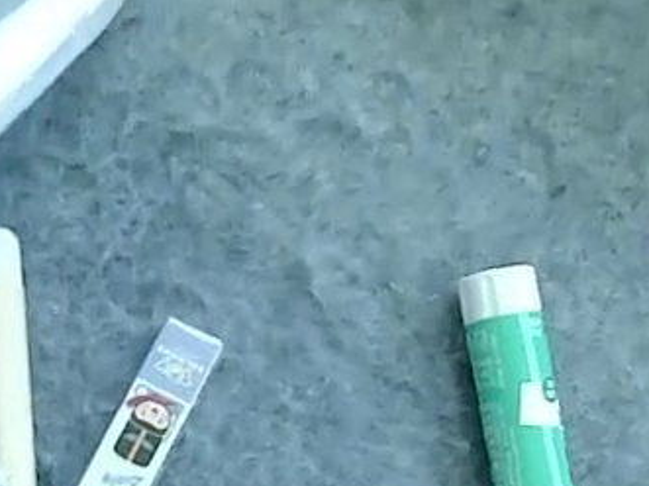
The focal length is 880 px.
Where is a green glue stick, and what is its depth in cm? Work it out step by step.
Pixel: (518, 428)
Opposite edges: (483, 436), (562, 421)
Size in pixels = √((562 − 483)² + (436 − 421)²) = 80 px
Real size ≈ 1.9 cm
Depth = focal length × real size / size in pixels = 880 × 1.9 / 80 = 20.9 cm
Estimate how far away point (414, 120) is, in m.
0.248
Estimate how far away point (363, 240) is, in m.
0.243
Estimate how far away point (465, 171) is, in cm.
24.7
